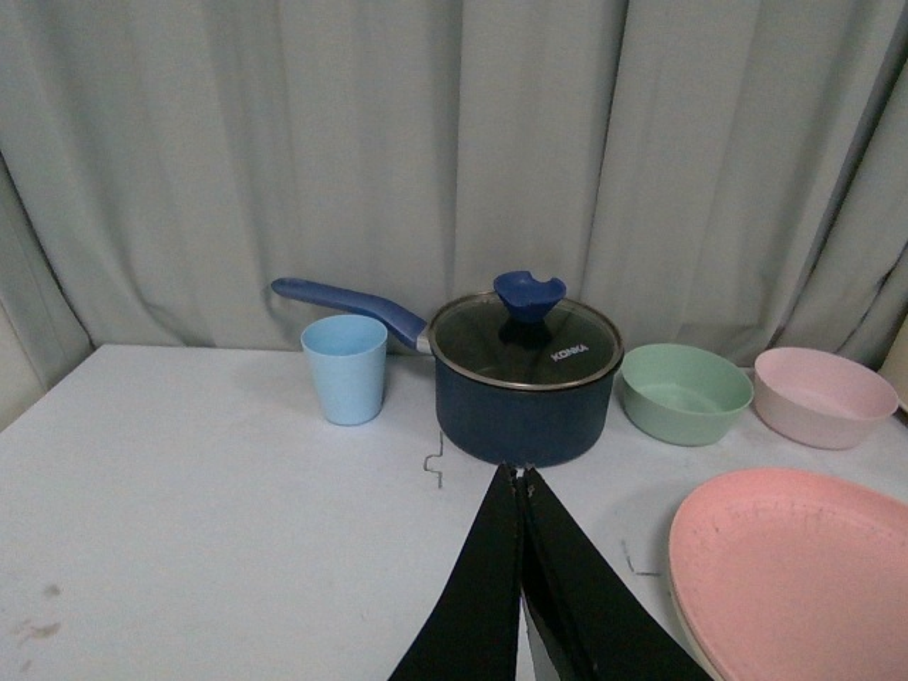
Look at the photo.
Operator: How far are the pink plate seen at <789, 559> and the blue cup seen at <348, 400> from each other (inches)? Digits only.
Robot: 14
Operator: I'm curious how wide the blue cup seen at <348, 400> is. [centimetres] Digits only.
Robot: 6
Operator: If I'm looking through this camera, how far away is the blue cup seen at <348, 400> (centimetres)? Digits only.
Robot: 51
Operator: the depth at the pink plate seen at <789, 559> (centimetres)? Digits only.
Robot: 40
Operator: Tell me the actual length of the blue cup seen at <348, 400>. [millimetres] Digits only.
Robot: 103
